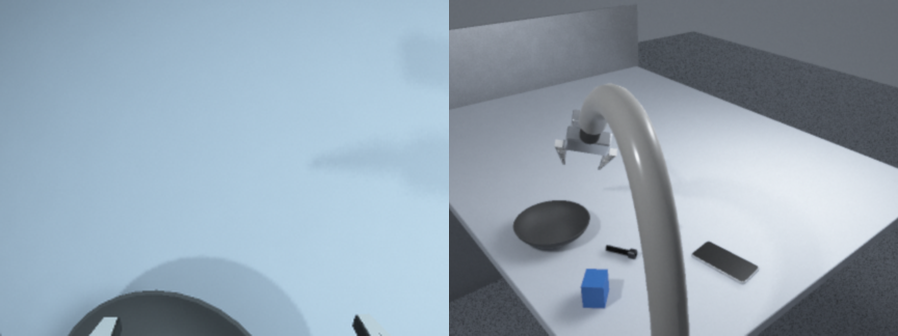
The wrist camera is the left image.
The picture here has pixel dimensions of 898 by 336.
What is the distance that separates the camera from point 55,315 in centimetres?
27.5

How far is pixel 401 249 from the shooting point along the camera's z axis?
0.803 ft

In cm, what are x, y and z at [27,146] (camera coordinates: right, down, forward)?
(-25.1, -3.5, 37.8)

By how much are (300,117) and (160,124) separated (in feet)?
0.468

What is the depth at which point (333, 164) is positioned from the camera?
0.289 m

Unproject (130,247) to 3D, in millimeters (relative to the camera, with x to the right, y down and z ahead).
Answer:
(-86, 72, 291)

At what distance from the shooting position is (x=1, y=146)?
393 millimetres

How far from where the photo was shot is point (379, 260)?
0.804ft

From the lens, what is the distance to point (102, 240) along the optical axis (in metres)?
0.300

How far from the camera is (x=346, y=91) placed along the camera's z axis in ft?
1.051

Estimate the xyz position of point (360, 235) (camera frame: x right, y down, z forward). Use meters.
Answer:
(0.113, 0.053, 0.257)

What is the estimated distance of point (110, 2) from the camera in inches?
18.94

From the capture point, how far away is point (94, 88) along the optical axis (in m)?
0.393
